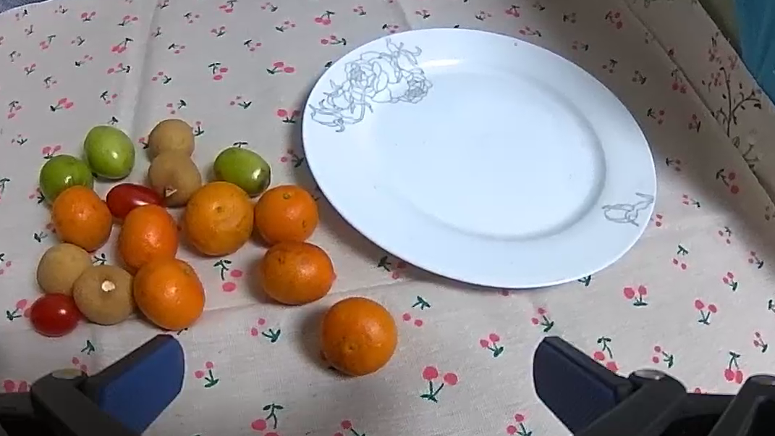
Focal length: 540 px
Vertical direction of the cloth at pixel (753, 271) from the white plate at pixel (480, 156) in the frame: down
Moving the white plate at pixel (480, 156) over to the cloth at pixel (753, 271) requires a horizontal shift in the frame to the right.
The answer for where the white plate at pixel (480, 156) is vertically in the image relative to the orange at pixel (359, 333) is up.
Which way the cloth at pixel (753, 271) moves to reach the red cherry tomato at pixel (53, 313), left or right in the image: left.
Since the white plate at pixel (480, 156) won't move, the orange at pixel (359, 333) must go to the right in the image to meet it.
